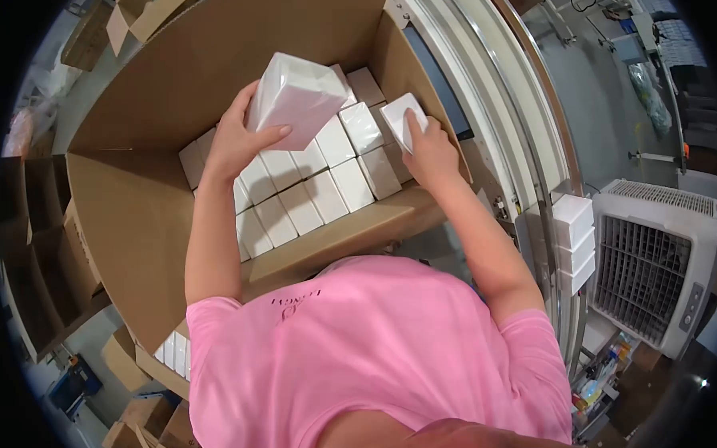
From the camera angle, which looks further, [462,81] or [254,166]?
[254,166]

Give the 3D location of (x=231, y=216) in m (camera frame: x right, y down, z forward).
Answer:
(-0.173, -0.010, 0.302)

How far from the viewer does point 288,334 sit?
21.3 centimetres

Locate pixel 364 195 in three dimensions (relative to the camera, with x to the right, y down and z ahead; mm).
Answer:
(13, -70, 595)

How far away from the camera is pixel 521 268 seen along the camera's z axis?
0.28m

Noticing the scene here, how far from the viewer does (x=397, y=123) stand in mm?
409

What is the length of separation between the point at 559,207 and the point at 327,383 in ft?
2.03

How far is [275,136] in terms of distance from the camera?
0.27 metres

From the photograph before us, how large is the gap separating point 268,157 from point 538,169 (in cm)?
77.7

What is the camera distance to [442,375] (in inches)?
6.72

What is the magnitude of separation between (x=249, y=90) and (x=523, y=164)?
506 millimetres

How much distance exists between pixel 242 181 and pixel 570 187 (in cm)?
85.9

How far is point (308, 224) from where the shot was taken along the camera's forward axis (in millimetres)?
600

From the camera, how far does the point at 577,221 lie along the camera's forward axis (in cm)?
38.2

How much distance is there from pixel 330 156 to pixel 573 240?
1.986ft

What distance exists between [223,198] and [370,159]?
1.211 feet

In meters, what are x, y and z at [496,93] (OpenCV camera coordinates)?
(0.270, -0.260, 0.377)

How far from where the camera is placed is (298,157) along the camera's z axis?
1.839ft

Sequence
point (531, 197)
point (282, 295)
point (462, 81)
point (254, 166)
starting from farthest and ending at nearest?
point (254, 166) > point (531, 197) > point (462, 81) > point (282, 295)

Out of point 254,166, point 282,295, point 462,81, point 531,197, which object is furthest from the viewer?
point 254,166

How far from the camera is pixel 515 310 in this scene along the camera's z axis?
10.07 inches

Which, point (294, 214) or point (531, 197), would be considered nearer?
point (531, 197)

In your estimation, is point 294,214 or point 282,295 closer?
point 282,295
